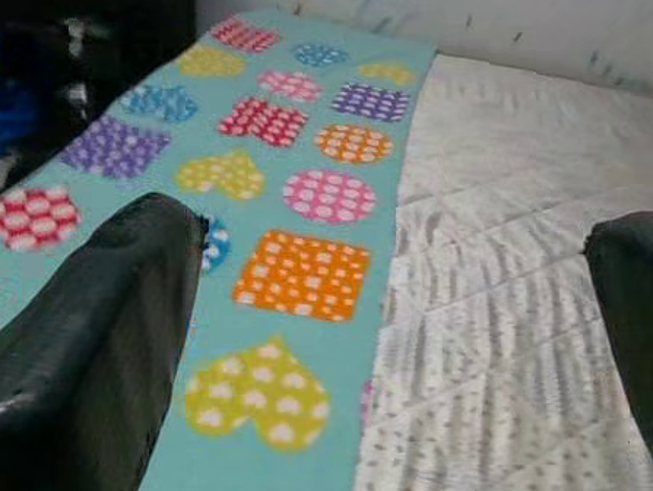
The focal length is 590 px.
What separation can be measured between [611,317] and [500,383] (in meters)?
0.501

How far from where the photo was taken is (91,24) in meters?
1.119

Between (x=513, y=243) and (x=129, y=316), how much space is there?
73.2 cm

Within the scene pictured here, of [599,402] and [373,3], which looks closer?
[599,402]

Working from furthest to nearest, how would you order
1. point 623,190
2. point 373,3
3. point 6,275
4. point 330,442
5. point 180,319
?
point 373,3 > point 623,190 > point 6,275 > point 330,442 > point 180,319

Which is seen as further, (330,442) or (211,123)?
(211,123)

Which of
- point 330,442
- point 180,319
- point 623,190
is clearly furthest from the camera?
point 623,190

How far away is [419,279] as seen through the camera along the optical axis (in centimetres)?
67.7

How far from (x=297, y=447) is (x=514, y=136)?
707mm

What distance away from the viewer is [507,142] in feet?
3.216

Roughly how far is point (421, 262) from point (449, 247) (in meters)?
0.050

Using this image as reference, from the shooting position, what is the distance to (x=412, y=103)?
1050 millimetres

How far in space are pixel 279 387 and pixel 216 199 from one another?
0.301 metres

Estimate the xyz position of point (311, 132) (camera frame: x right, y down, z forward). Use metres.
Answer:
(-0.022, -0.178, 0.922)

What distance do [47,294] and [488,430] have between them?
513 mm

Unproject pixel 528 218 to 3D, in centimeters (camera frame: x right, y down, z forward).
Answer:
(27.7, -3.7, 80.3)

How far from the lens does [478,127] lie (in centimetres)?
101.4

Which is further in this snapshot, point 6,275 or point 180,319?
point 6,275

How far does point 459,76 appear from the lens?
1.191 meters

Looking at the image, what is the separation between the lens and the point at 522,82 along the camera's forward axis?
1.215 m

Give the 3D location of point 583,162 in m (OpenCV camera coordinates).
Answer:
(0.424, -0.136, 0.952)

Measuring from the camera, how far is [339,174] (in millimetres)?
837

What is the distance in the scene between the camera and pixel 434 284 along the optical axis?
675mm
